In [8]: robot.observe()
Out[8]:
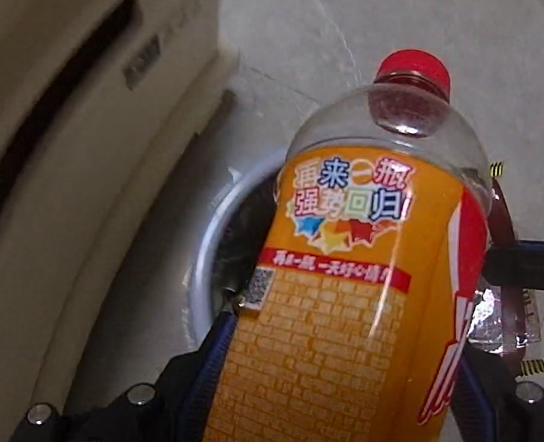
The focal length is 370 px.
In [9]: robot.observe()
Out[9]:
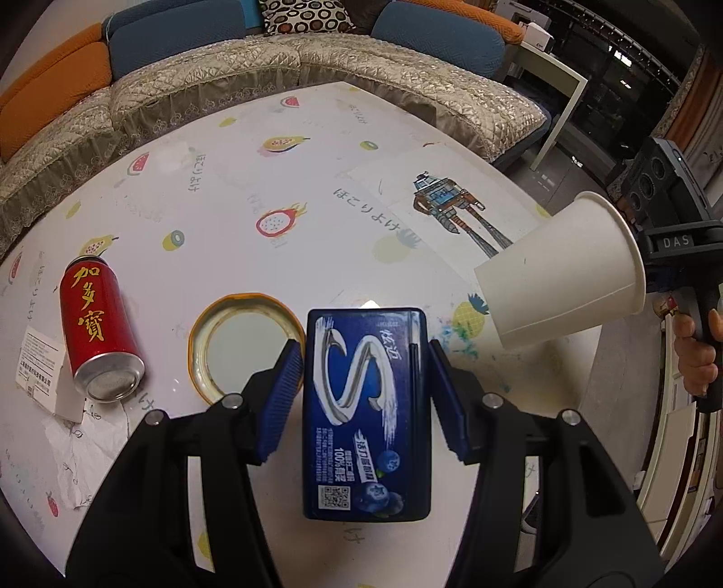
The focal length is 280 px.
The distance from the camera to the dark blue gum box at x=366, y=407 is 96 mm.
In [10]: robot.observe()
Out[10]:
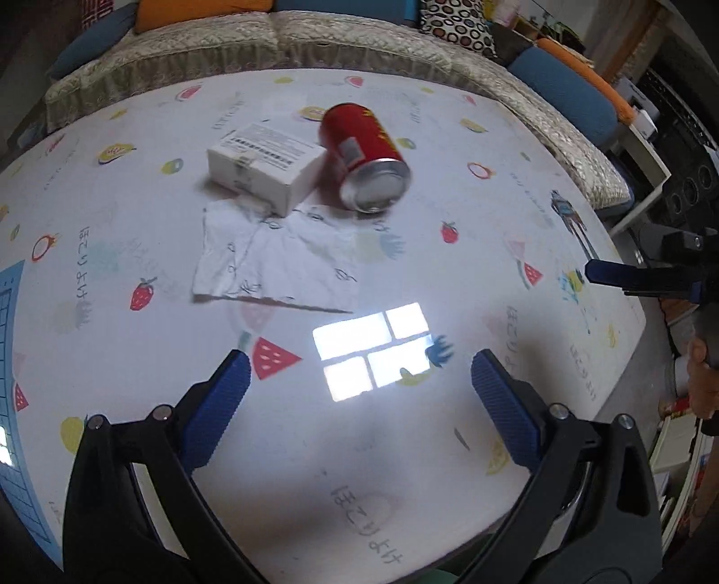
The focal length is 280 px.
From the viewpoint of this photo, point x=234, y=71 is 699 mm away.
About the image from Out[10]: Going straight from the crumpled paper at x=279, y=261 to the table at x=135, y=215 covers 159 mm.
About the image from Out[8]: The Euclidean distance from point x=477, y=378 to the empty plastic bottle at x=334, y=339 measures 42 mm.
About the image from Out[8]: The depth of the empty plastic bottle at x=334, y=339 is 74 mm.
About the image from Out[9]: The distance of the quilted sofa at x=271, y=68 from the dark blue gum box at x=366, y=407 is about 1172 mm.
